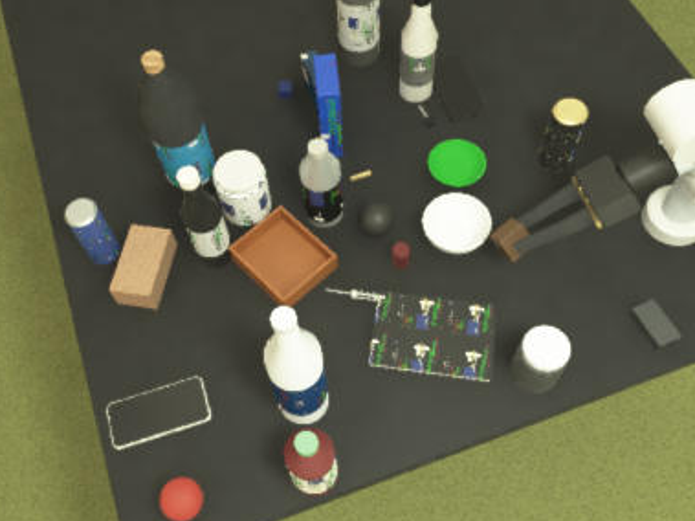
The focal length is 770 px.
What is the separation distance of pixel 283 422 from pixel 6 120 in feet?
5.24

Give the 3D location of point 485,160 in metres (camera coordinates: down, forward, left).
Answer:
(-0.170, 1.342, -0.233)

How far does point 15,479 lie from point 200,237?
953 millimetres

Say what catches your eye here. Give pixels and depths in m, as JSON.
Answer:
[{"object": "tray", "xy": [283, 257], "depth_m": 1.290}, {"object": "jar", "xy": [242, 188], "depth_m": 1.229}, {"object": "box", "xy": [655, 325], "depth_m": 1.195}]

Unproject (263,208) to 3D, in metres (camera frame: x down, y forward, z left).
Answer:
(-0.088, 1.301, 0.142)

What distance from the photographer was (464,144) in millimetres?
1364

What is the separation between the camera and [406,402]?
1.17 meters

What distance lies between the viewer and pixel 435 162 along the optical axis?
1.36 meters

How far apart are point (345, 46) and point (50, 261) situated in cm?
106.1

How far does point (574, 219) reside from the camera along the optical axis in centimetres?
112.7

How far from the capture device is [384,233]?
127.5cm

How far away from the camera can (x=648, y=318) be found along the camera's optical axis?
3.939 ft

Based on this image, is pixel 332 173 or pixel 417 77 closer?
pixel 332 173

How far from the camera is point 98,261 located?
50.52 inches

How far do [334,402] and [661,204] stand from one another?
609mm

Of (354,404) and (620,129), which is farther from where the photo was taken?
(620,129)

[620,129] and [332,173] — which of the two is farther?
[620,129]

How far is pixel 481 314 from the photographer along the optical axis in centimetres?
122.1
